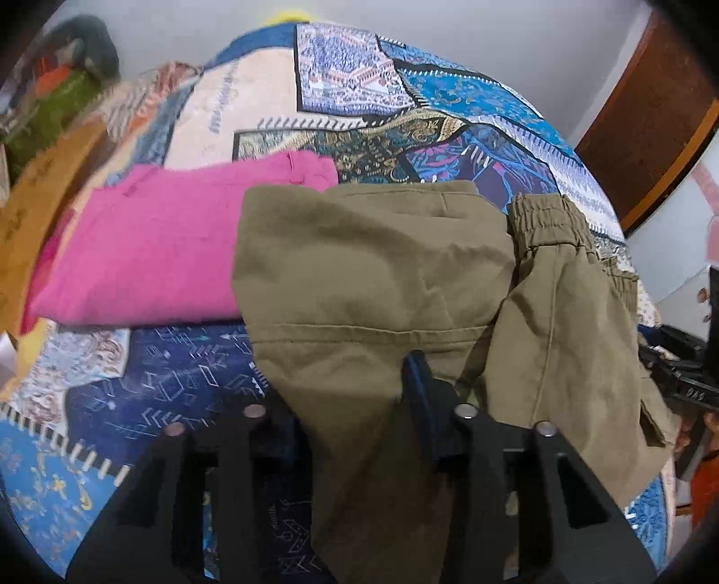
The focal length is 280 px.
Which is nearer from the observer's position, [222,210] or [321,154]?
[222,210]

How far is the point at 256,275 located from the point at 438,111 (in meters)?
0.265

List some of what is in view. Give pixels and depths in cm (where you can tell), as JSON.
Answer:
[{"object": "wooden board", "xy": [40, 189]}, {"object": "wooden door", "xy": [651, 103]}, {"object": "patterned bedspread", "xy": [359, 90], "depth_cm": 31.5}]

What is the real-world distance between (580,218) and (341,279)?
0.161 metres

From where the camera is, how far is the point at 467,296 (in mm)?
126

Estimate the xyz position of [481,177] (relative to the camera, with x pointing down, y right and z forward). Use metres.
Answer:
(-0.083, 0.089, 0.177)

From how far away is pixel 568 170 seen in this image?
263 millimetres

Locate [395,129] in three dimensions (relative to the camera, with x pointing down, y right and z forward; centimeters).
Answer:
(-16.8, 3.6, 25.3)

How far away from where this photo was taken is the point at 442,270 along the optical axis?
12.3cm

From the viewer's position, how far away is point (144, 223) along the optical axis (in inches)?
5.83

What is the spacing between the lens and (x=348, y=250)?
114mm

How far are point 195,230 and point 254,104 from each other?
0.745ft

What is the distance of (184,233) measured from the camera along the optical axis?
5.96 inches

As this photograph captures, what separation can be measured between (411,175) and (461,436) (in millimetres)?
182

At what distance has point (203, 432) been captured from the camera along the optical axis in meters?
0.066

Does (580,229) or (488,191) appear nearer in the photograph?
(580,229)

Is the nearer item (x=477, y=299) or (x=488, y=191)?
(x=477, y=299)

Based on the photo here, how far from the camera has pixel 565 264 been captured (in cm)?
12.4
